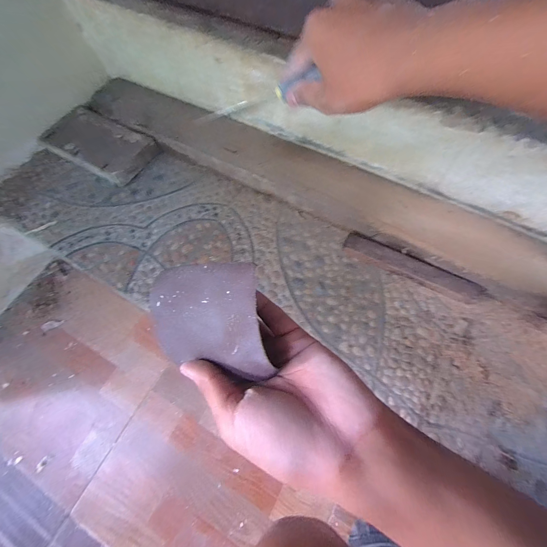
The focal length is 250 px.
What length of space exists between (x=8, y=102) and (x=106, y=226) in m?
0.327

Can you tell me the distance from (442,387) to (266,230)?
343 mm

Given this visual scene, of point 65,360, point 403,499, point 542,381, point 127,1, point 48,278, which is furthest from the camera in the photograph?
point 48,278

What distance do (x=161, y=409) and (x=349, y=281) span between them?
438mm

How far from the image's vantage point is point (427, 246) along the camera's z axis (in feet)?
1.184

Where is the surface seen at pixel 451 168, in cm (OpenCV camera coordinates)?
(24.6, -14.5, 33.9)

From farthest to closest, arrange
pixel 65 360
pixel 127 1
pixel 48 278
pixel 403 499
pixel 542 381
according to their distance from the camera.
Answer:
1. pixel 48 278
2. pixel 65 360
3. pixel 127 1
4. pixel 542 381
5. pixel 403 499

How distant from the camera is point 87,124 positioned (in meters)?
0.494

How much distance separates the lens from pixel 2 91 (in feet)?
1.502

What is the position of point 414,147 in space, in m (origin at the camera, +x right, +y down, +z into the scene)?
(0.195, -0.174, 0.339)

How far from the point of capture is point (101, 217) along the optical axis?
0.441 m

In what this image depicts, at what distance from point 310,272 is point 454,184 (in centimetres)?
24.3

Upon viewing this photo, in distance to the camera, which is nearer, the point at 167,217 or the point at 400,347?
the point at 400,347

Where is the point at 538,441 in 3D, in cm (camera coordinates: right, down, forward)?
(33.0, 20.9, 30.6)

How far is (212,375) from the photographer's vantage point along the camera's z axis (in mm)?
163

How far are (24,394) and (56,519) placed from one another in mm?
233

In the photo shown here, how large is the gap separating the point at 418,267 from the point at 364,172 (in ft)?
0.590

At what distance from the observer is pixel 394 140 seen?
0.344 metres

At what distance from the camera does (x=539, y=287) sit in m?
0.336

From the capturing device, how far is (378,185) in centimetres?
40.1

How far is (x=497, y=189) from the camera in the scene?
1.085ft

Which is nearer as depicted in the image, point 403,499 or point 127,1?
point 403,499

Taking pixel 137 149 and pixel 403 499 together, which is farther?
pixel 137 149
